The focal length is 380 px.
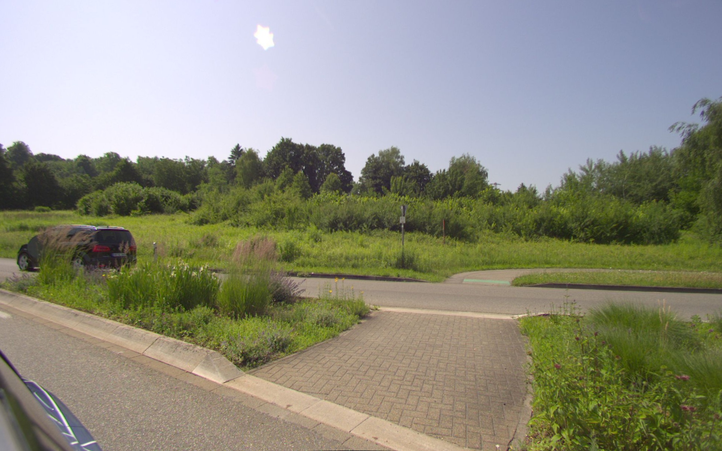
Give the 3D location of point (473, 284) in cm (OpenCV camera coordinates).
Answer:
(376, 187, 1192)

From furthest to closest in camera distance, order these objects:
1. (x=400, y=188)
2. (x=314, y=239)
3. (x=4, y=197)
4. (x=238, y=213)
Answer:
1. (x=4, y=197)
2. (x=400, y=188)
3. (x=238, y=213)
4. (x=314, y=239)

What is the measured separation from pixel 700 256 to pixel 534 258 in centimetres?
857

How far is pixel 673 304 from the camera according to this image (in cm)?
799

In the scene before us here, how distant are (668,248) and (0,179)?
98171 mm

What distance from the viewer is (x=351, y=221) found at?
26.3 metres

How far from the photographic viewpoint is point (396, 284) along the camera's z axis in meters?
11.6

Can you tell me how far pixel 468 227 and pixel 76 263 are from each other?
21.2 m

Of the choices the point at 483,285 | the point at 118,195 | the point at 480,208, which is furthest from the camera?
the point at 118,195

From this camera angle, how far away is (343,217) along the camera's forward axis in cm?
2581

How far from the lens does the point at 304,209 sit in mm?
31199

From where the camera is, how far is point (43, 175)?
253 feet

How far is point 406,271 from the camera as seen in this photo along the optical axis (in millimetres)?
13621

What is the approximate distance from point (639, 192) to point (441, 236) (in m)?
51.3

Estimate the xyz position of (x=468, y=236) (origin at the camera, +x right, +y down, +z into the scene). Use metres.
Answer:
(7.88, 0.80, 26.06)

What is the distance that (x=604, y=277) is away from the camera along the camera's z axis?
12224 mm

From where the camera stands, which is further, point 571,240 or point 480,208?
point 480,208

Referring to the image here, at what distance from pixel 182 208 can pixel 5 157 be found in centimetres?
5134

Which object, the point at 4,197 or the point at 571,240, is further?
the point at 4,197

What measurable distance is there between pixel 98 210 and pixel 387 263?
1807 inches

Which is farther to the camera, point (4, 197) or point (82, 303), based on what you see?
point (4, 197)

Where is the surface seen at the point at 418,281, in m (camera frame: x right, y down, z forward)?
(2.07, 1.82, 12.29)

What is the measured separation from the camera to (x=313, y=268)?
15.1 metres
